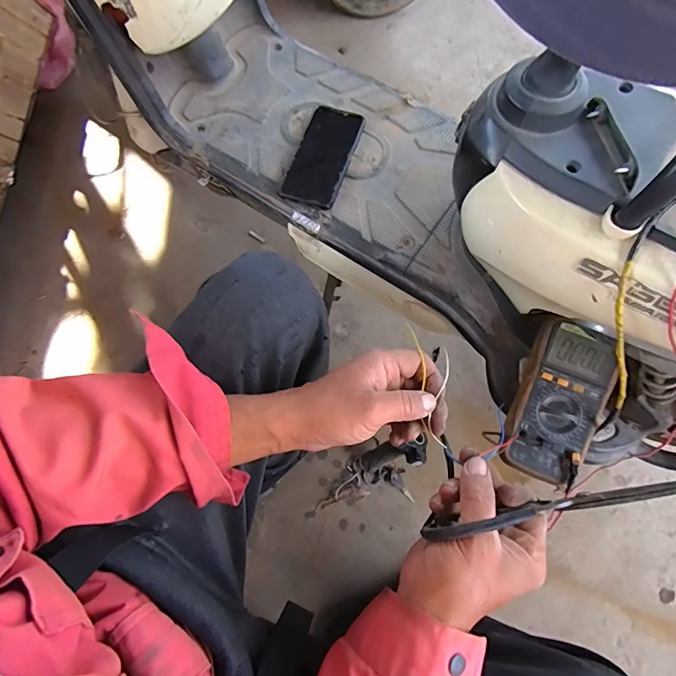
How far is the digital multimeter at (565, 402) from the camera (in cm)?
49.5
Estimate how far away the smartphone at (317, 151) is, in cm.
59.8
